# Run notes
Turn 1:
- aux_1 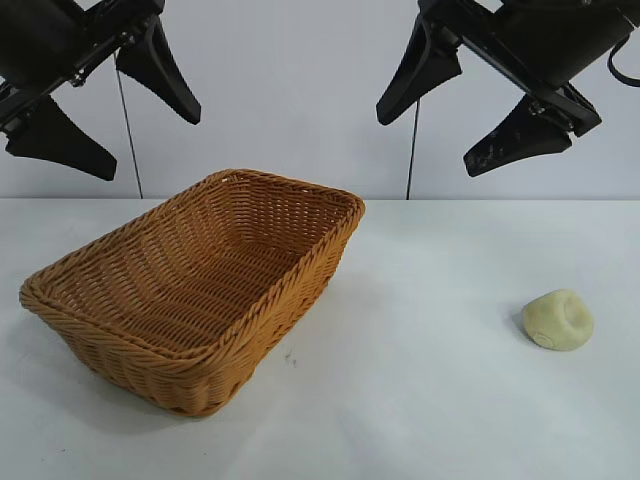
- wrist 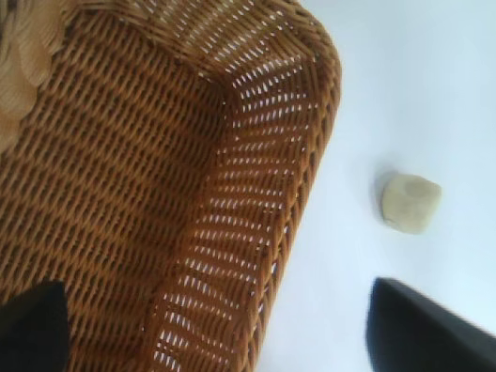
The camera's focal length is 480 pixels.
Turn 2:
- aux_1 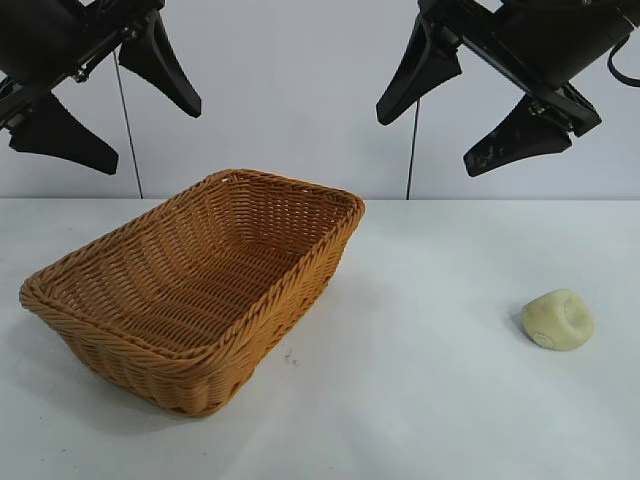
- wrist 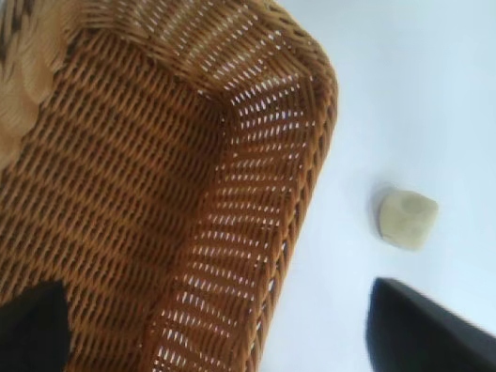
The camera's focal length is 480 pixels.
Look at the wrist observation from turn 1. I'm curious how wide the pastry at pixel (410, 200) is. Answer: about 5.1 cm
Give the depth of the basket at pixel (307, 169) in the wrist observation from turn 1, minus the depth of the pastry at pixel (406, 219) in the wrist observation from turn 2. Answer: -19.0 cm
